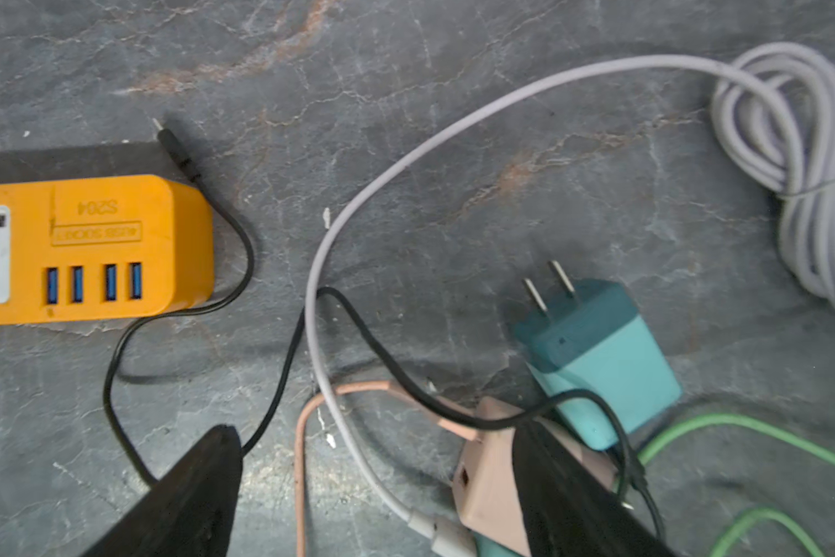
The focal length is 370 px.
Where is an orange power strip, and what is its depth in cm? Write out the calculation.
Location: (30, 250)
Endpoints: (29, 183), (38, 322)
Size in pixels = √((38 − 29)² + (322 − 183)²) = 139 px
Physical size ≈ 4.9 cm
Depth = focal length × physical size ÷ size in pixels = 370 × 4.9 ÷ 139 = 13.0 cm
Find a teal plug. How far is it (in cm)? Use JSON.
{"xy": [597, 354], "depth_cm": 13.4}
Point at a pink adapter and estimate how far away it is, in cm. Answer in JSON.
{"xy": [488, 480], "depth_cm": 13.5}
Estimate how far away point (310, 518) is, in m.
0.158
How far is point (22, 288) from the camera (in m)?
0.136
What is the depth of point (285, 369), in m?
0.161
